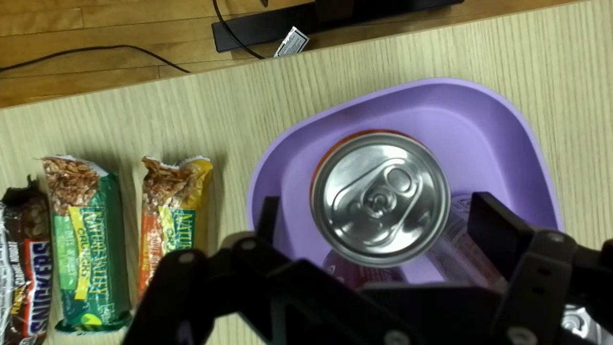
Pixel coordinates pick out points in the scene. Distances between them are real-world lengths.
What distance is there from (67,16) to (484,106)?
1.16 m

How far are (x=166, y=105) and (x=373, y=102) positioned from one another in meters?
0.14

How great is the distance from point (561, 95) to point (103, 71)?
1093mm

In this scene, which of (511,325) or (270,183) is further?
(270,183)

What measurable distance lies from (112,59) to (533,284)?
1.14m

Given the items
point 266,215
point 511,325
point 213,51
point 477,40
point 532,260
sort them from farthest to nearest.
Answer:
1. point 213,51
2. point 477,40
3. point 266,215
4. point 532,260
5. point 511,325

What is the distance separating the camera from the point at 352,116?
22.8cm

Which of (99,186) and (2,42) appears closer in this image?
(99,186)

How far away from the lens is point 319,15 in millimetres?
805

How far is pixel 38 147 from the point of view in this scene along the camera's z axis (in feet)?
0.85

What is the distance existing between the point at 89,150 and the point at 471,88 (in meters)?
0.26

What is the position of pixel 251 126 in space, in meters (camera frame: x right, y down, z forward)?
(-0.041, -0.030, 0.246)

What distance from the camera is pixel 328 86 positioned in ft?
0.79

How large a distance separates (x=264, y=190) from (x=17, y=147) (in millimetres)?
191

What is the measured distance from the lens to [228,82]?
0.24 metres

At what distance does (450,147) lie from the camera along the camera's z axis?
23.6cm

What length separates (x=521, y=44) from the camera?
0.23 metres

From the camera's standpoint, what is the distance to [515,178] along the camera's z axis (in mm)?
229

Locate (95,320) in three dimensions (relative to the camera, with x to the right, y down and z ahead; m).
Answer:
(-0.152, 0.108, 0.247)

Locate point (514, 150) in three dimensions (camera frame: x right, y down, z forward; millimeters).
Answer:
(129, -11, 221)

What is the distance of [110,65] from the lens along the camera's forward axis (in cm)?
98.9

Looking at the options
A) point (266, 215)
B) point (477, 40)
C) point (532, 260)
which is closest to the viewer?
point (532, 260)

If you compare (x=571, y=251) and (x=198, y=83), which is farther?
(x=198, y=83)
